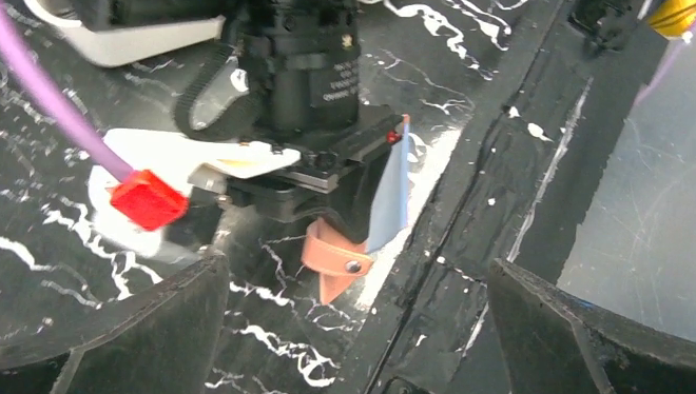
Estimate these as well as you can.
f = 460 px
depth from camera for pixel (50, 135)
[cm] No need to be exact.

Its depth is about 39cm.

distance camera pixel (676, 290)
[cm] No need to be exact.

I'd say 46cm.

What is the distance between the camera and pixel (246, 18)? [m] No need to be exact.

0.20m.

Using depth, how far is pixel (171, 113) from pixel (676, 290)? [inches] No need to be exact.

approx 21in

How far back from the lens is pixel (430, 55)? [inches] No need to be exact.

It's roughly 18in from the lens.

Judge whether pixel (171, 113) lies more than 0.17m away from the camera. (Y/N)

Y

